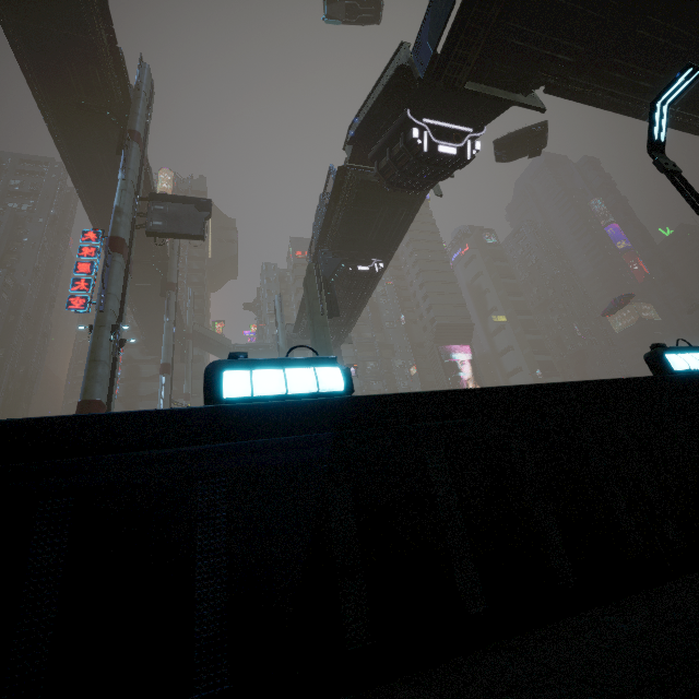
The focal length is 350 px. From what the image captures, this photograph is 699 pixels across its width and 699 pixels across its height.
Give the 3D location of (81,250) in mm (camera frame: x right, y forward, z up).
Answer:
(-13821, 18016, 5095)

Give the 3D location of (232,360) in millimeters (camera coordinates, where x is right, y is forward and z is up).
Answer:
(-1047, 3115, -102)

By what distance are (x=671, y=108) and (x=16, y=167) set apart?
3833 inches

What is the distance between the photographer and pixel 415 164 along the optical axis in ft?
49.3

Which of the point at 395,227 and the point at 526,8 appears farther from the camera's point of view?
the point at 395,227

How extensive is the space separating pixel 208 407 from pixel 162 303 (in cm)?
4752

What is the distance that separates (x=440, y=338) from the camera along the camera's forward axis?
7200 centimetres

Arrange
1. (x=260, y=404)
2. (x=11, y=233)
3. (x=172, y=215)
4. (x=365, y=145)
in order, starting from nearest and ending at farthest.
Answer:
(x=260, y=404) < (x=365, y=145) < (x=172, y=215) < (x=11, y=233)

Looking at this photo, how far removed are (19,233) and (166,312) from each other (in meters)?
52.4

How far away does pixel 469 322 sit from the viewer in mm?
73375

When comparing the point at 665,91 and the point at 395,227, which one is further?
the point at 395,227

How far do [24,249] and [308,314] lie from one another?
6825 cm

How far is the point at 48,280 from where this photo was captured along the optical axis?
6525 centimetres

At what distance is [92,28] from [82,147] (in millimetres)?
8375

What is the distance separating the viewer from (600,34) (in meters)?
11.8

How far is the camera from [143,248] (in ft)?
118

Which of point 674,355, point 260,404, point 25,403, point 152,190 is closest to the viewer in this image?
point 260,404

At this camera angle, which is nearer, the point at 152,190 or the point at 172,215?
the point at 172,215

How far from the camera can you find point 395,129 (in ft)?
48.3

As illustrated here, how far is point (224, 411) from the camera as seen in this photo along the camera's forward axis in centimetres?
289

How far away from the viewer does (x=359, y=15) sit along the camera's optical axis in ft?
84.2

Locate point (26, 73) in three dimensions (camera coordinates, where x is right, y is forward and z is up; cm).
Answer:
(-2081, 2253, 1778)

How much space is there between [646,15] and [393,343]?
198 ft
